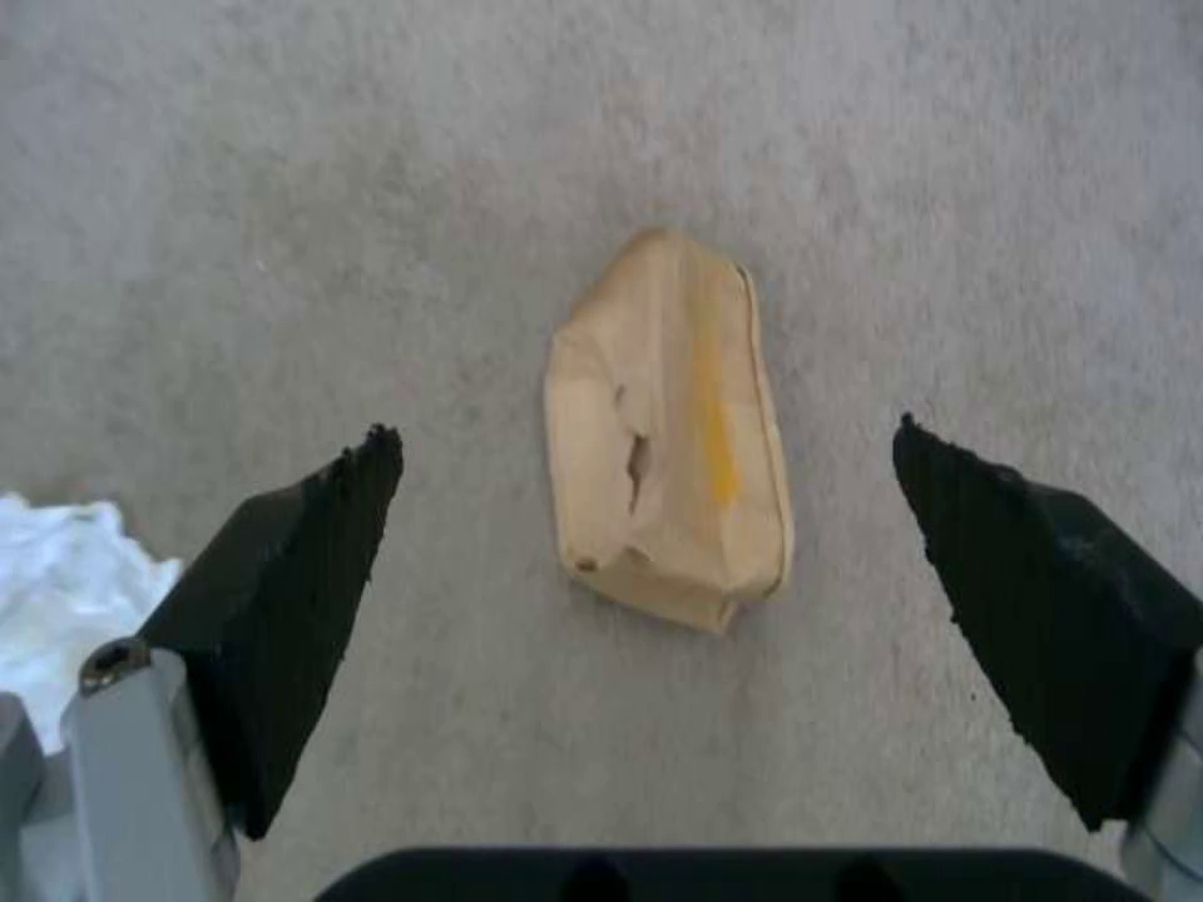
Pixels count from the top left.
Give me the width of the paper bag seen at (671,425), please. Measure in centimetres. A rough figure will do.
13 cm or so.
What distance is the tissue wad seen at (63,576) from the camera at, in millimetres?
Approximately 295 mm.
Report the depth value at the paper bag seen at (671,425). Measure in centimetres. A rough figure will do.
31 cm or so.
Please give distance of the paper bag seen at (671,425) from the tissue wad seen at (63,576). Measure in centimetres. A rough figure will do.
Close to 30 cm.
